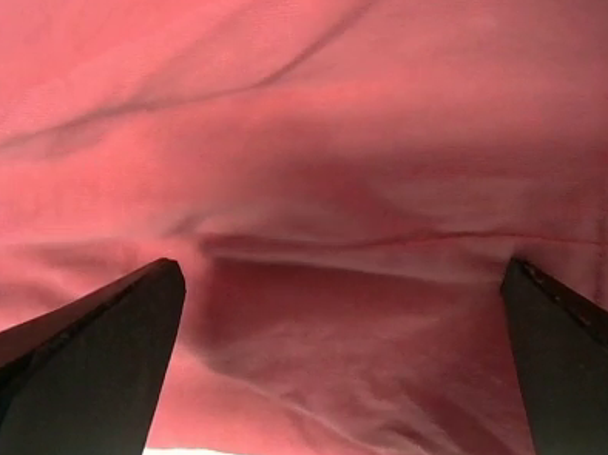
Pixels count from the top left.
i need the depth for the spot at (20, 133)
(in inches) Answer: 6.8 inches
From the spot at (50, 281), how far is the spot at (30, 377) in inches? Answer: 4.1 inches
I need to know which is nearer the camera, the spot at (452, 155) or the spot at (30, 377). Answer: the spot at (30, 377)
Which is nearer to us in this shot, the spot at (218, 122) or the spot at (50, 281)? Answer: the spot at (218, 122)
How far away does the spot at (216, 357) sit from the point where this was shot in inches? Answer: 6.7 inches
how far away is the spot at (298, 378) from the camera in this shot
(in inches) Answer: 6.6 inches
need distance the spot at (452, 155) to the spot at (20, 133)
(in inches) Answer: 4.6 inches
